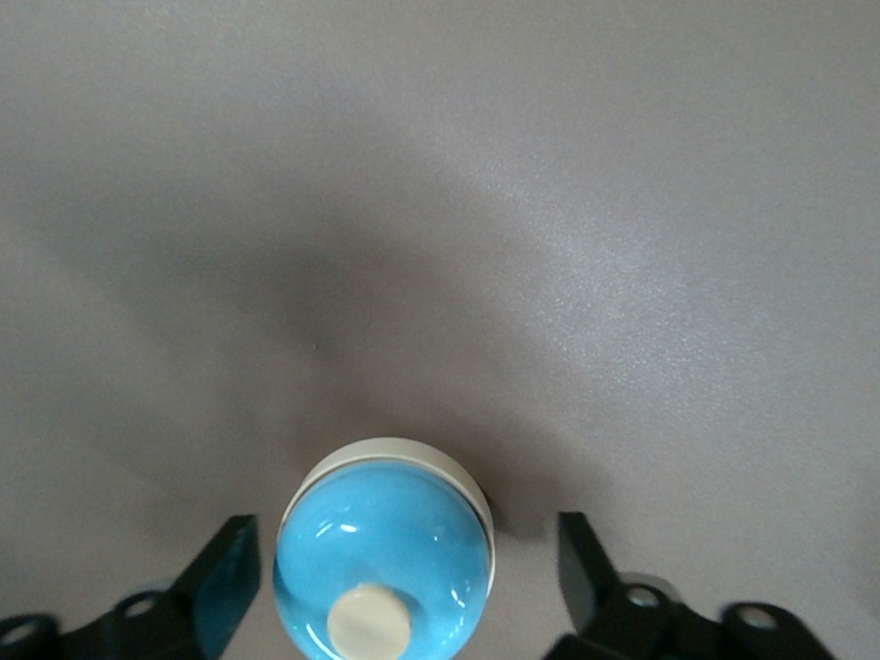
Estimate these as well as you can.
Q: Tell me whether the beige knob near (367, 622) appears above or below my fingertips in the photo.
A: Below
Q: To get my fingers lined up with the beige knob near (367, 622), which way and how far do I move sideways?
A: Left: 0.007m
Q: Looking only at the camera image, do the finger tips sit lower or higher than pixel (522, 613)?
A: Higher
